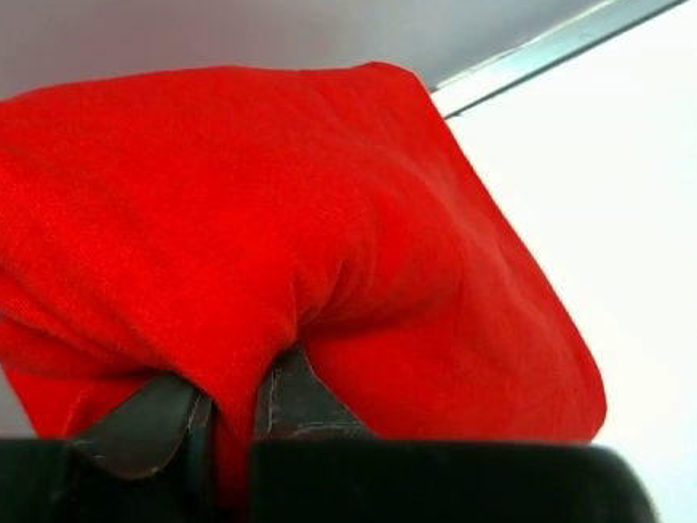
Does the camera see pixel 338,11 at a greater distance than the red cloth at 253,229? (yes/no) Yes
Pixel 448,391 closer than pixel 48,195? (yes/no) No
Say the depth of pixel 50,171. 120 mm
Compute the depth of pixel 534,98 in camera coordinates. 455 mm
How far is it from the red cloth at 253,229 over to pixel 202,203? 13 mm
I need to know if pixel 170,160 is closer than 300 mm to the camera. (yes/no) Yes
